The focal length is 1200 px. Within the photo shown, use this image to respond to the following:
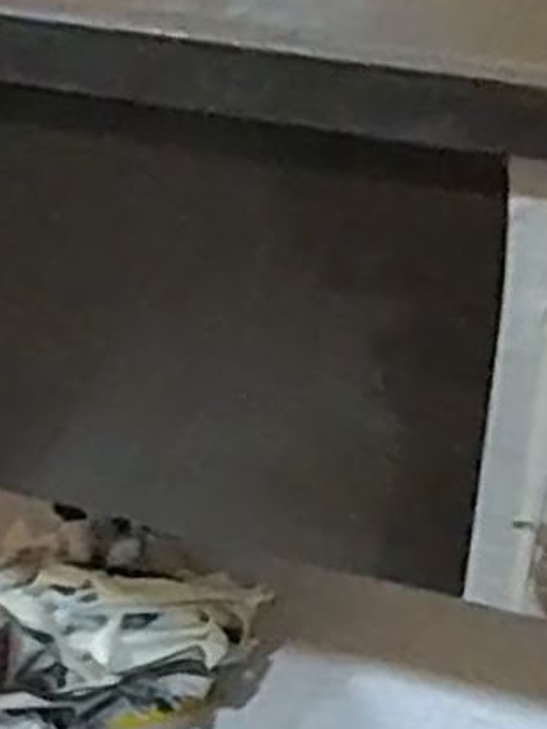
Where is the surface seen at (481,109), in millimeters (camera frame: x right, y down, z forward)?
(41, -51, 238)

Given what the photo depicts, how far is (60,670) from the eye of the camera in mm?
957

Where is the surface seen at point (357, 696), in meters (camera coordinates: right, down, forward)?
(0.071, 0.280, 1.001)

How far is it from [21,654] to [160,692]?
0.368 ft

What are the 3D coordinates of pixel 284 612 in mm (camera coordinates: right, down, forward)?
(10, 215, 1039)

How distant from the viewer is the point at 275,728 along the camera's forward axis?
100.2 centimetres

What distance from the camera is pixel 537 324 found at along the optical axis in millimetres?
279

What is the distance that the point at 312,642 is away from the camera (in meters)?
1.033

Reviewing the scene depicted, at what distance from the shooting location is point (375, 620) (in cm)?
102.6

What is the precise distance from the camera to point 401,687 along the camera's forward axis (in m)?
1.004

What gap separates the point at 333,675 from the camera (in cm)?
102.0

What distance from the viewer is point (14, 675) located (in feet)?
3.141

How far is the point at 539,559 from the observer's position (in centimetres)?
34.6
